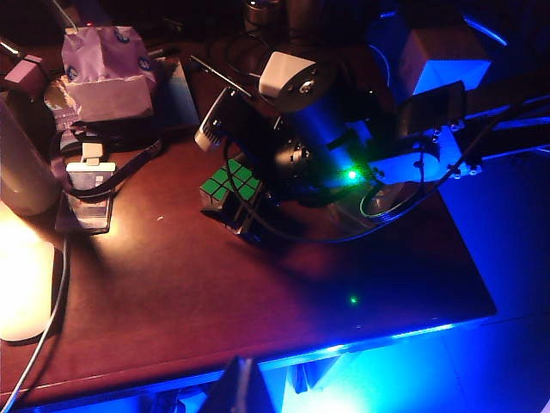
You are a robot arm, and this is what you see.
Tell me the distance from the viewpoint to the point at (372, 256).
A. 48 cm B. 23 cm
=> A
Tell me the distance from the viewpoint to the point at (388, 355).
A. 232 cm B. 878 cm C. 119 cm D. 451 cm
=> C
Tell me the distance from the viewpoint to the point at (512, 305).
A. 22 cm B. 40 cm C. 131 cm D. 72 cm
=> C
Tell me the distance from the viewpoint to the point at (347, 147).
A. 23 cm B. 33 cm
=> B
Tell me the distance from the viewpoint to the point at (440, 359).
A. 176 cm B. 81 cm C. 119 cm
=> C
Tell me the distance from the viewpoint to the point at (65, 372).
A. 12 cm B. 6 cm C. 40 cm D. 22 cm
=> C
